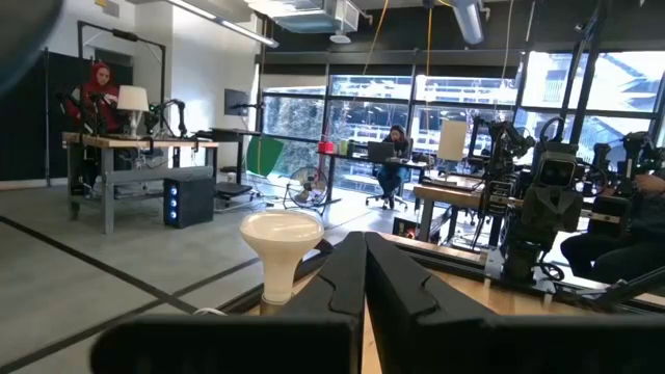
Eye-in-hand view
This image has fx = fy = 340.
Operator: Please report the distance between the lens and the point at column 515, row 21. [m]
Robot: 3.82
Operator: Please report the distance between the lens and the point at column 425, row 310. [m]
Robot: 0.06
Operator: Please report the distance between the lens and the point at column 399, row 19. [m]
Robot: 4.44
